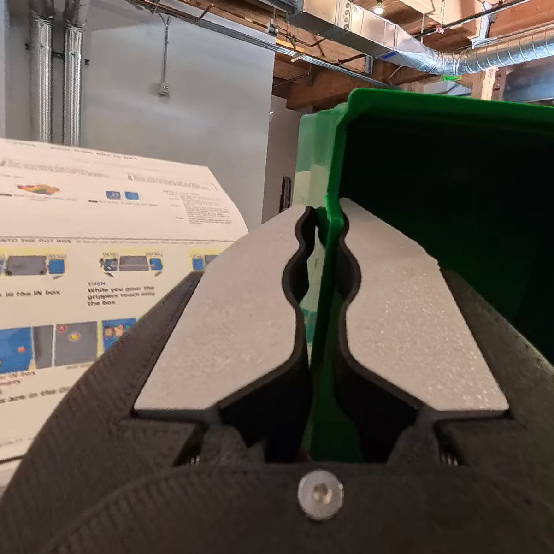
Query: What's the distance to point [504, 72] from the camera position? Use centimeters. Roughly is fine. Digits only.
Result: 407
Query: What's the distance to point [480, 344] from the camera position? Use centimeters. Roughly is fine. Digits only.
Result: 7
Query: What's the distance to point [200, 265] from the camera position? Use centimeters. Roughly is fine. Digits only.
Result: 44
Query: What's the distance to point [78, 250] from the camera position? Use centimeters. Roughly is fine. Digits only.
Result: 40
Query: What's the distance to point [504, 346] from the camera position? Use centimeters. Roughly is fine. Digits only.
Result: 7
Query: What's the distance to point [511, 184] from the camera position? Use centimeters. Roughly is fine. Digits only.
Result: 21
